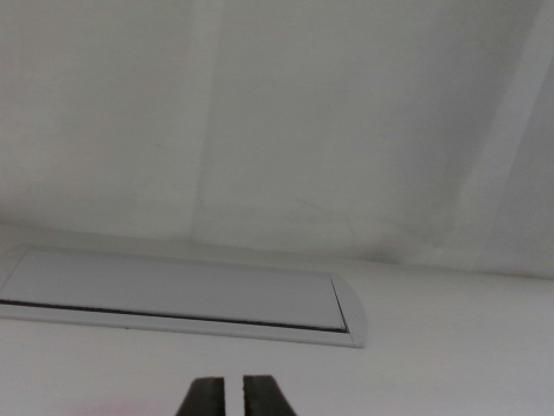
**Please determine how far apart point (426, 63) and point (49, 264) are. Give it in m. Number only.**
0.397

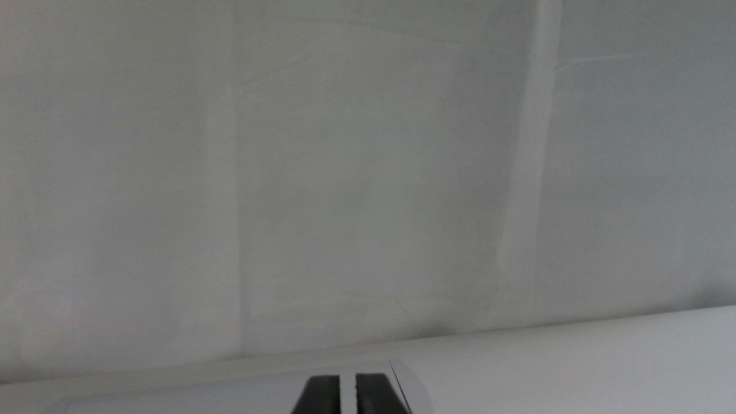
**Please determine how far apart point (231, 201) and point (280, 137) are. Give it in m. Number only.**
0.078

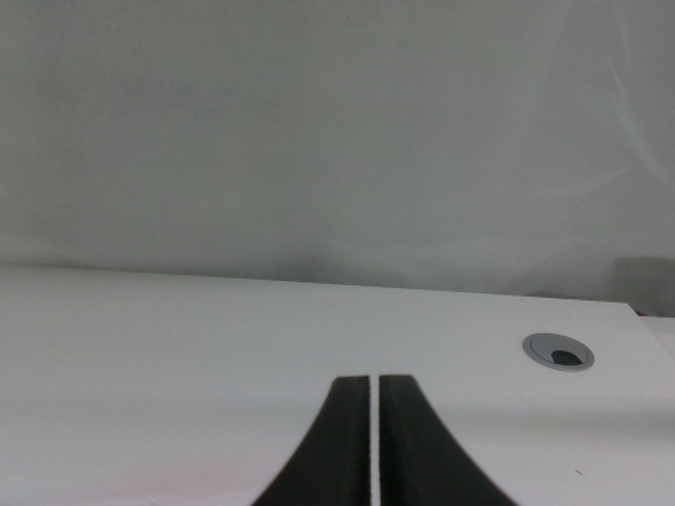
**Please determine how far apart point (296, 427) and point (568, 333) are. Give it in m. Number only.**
0.282

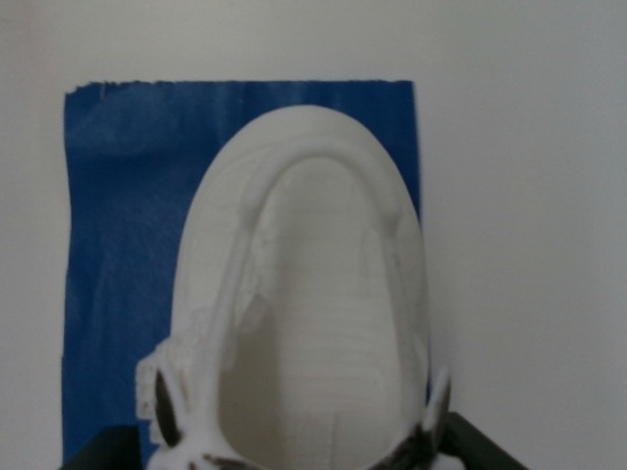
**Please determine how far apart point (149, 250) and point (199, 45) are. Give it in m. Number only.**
0.063

